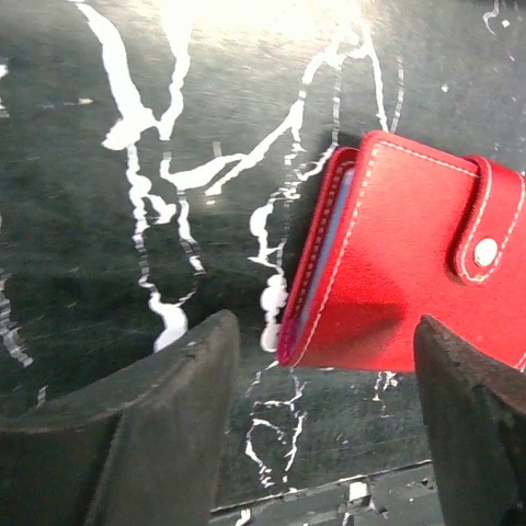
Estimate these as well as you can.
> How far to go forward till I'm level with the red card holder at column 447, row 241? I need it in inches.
0.8in or so.
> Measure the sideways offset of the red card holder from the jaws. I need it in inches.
I'd say 1.6in right.
